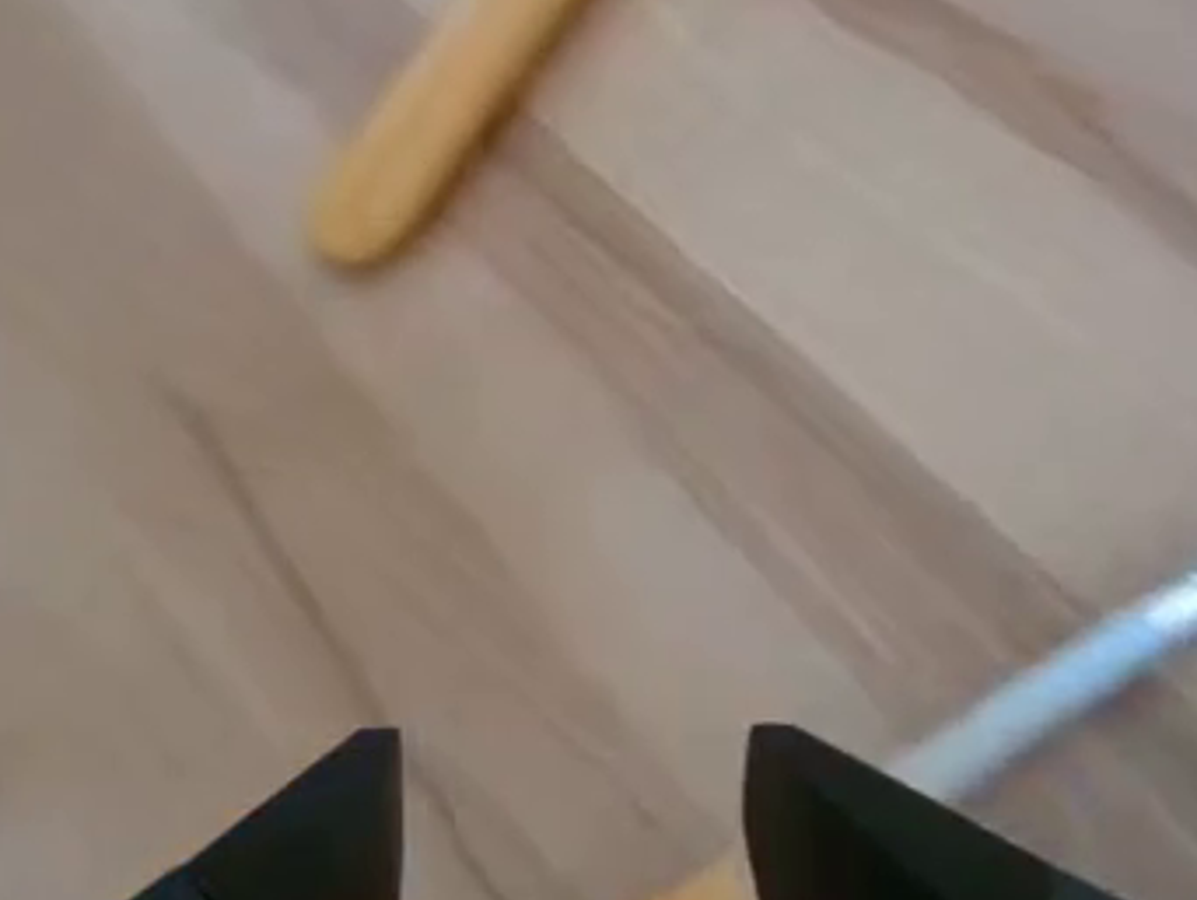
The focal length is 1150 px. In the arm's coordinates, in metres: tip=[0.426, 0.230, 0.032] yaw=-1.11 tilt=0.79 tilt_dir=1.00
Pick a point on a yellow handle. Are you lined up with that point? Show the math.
Yellow handle: pixel (449, 96)
Where the gripper would land if lowered vertically: (666, 795)
Offset right in the image ≈ -0.026 m
Offset up in the image ≈ 0.103 m
Image right, in the arm's axes = (cos(yaw), sin(yaw)) = (cos(-1.11), sin(-1.11)) = (0.445, -0.896)
Image up, in the arm's axes = (-sin(yaw), cos(yaw)) = (0.896, 0.445)
Move = offset right × image right + offset up × image up = -0.026 × (0.445, -0.896) + 0.103 × (0.896, 0.445) = (0.081, 0.069) m
Goal = tip + move = (0.426, 0.230) + (0.081, 0.069) = (0.507, 0.299) m
Length of the move = √(0.081² + 0.069²) = 0.106 m
Lined up (within 0.02 m)? 0.106 ≥ 0.02, so no
